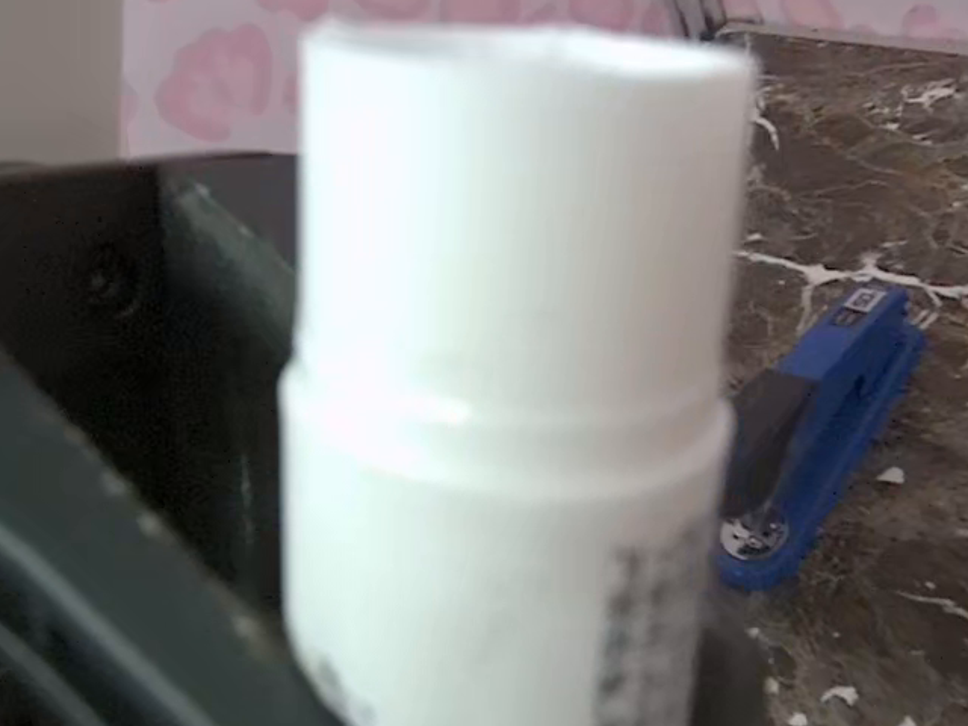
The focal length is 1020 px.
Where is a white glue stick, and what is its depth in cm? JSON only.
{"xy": [508, 422], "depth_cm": 4.8}
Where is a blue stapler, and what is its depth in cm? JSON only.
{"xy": [811, 409], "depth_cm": 43.0}
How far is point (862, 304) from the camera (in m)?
0.467
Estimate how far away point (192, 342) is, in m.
0.114
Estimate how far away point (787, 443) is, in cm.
41.7
